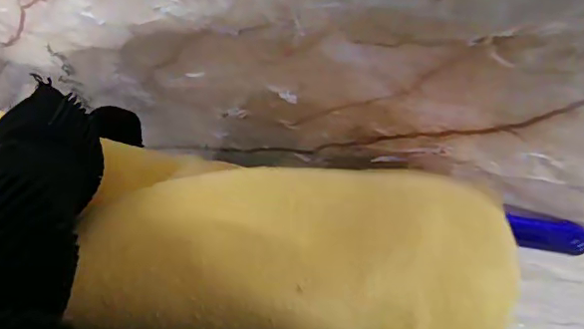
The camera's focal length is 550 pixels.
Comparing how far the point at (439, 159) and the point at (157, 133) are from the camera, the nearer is the point at (439, 159).
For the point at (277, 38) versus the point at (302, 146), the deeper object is the point at (302, 146).
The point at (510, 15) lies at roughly 7.8 centimeters from the camera.
